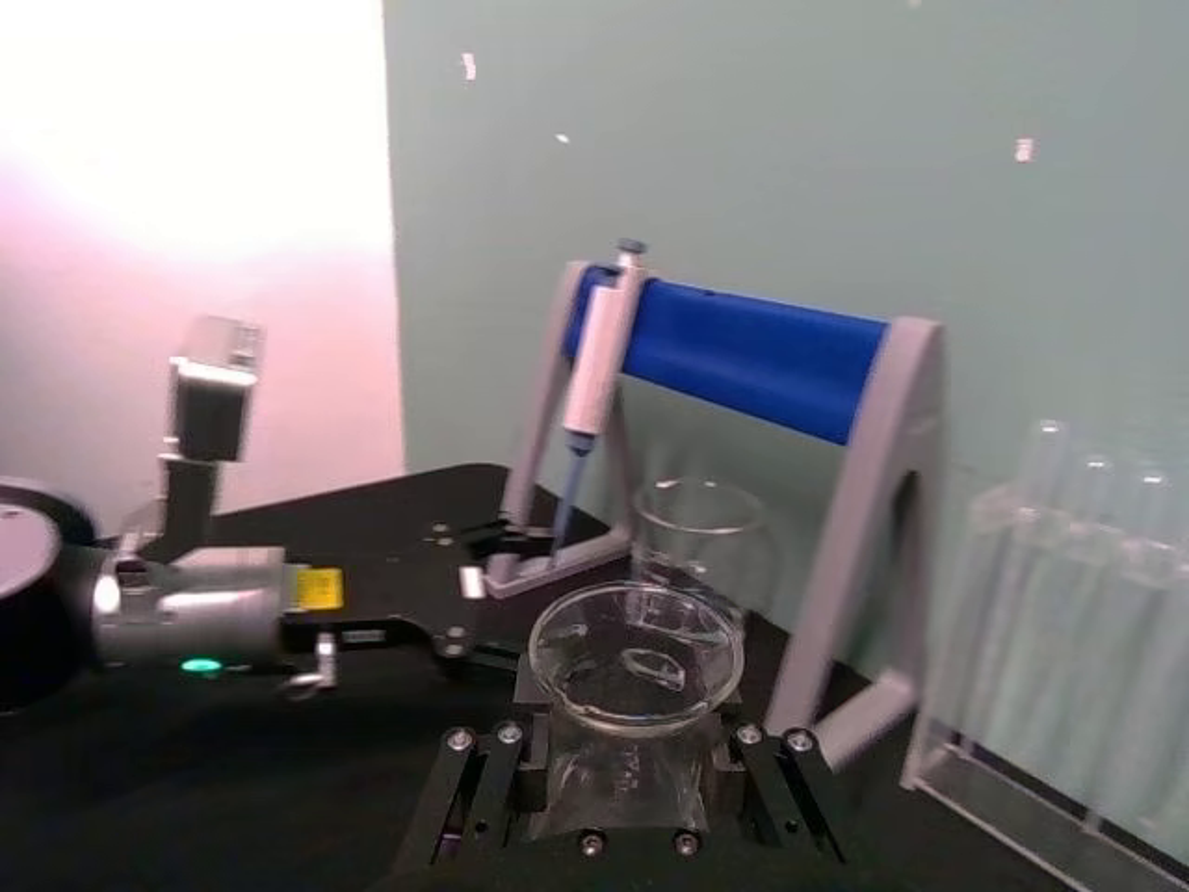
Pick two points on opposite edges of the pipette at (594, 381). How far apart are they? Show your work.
True size: about 22.1 cm
Opposite edges: (553, 562), (627, 240)
Size in pixels = sqrt((627 - 553)^2 + (562 - 240)^2) = 330 px
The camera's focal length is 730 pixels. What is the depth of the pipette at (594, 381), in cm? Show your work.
Distance from the camera = focal length * true size / size in pixels = 730 * 22.1 / 330 = 48.9 cm
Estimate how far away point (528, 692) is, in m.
0.16
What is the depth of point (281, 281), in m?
0.96
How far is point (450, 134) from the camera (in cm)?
85.4
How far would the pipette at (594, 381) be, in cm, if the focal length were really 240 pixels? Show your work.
Distance from the camera = focal length * true size / size in pixels = 240 * 22.1 / 330 = 16.1 cm
